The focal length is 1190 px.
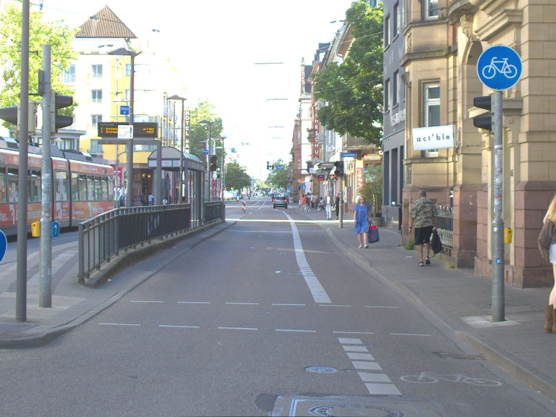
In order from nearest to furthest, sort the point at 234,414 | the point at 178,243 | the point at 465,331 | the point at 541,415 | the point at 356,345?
the point at 234,414, the point at 541,415, the point at 356,345, the point at 465,331, the point at 178,243

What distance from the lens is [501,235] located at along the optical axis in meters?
22.5

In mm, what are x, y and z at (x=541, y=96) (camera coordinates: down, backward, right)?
(-1866, -19923, 4411)

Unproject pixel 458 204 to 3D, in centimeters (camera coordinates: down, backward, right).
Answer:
(-11, -3266, 495)

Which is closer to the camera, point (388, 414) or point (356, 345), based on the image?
point (388, 414)

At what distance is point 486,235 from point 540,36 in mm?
5257

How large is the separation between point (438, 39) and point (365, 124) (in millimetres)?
27610

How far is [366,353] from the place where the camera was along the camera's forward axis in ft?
39.6

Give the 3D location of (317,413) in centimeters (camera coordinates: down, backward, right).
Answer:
(139, -817, 27)

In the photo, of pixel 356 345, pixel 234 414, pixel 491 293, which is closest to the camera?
pixel 234 414

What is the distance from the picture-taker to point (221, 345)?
12.1m

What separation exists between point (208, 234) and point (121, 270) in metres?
23.6

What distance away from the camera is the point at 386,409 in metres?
8.54

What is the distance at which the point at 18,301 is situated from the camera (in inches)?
624

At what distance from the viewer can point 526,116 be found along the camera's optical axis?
2049 cm

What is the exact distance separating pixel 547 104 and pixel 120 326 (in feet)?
31.0

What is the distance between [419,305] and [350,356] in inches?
293

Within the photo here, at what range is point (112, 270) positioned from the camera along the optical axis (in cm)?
2129

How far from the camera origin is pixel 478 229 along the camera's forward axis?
26364mm

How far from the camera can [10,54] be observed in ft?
252

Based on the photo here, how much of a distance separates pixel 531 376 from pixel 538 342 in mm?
2302

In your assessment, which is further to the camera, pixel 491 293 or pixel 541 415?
pixel 491 293

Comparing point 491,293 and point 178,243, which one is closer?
point 491,293
